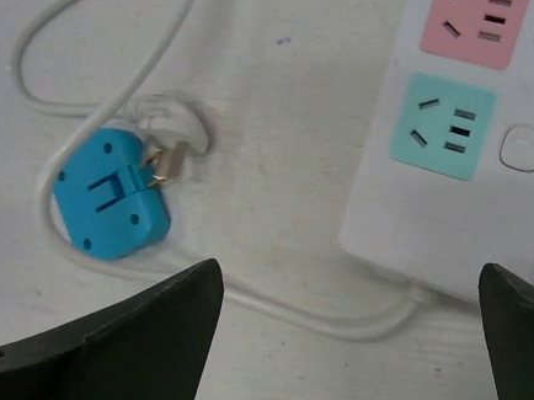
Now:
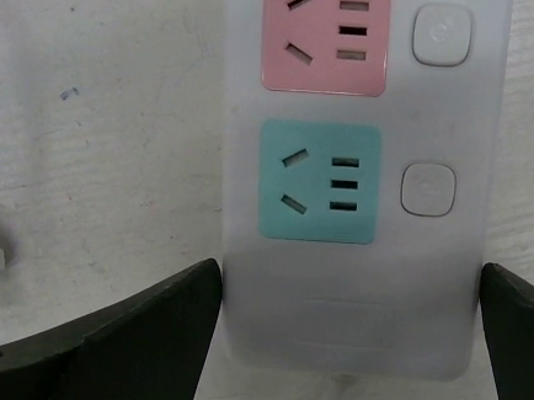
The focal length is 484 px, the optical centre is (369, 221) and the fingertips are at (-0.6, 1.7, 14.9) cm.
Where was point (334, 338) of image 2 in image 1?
[421, 248]
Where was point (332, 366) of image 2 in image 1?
[416, 271]
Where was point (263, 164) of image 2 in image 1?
[405, 104]
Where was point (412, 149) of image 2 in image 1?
[518, 115]
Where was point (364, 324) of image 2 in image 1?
[448, 243]
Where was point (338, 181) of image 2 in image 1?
[456, 128]
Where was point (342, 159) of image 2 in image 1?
[463, 112]
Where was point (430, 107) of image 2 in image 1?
out of view
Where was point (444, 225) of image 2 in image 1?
[529, 180]
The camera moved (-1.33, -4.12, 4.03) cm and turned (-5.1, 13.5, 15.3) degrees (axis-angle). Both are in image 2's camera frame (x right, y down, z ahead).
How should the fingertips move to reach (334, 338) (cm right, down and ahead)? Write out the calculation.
In image 1: (421, 248)
Lens distortion: small
Without the rotation = (421, 248) rotated by (5.1, -13.5, -15.3) degrees = (307, 206)
Shift in y = 206 − 338 = -132 px
Pixels from centre = 206 − 221 = -15 px
Depth = (focal length × move down − pixels from centre × move ahead) / shift = (484 × (-4.12) − (-15) × 4.03) / (-132) = (-1994.08 − (-60.45)) / (-132) = -1933.63 / (-132) = 14.6 cm
Right of the camera = (x − centre x) × depth / focal length = (334 − 369) × 14.6 / 484 = -1.1 cm
Down from the camera = (y − centre y) × depth / focal length = (338 − 221) × 14.6 / 484 = 3.5 cm
Offset = (right, down, depth) − fingertips = (-1.1, 3.5, 14.6) − (-0.6, 1.7, 14.9) = (-0.5, 1.8, -0.3) cm
Between the fingers? yes
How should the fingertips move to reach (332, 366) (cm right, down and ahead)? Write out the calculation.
In image 1: (416, 271)
Lens distortion: small
Without the rotation = (416, 271) rotated by (5.1, -13.5, -15.3) degrees = (309, 229)
Shift in y = 229 − 366 = -137 px
Pixels from centre = 229 − 221 = 8 px
Depth = (focal length × move down − pixels from centre × move ahead) / shift = (484 × (-4.12) − 8 × 4.03) / (-137) = (-1994.08 − 32.24) / (-137) = -2026.32 / (-137) = 14.8 cm
Right of the camera = (x − centre x) × depth / focal length = (332 − 369) × 14.8 / 484 = -1.1 cm
Down from the camera = (y − centre y) × depth / focal length = (366 − 221) × 14.8 / 484 = 4.4 cm
Offset = (right, down, depth) − fingertips = (-1.1, 4.4, 14.8) − (-0.6, 1.7, 14.9) = (-0.5, 2.7, -0.1) cm
Between the fingers? maybe
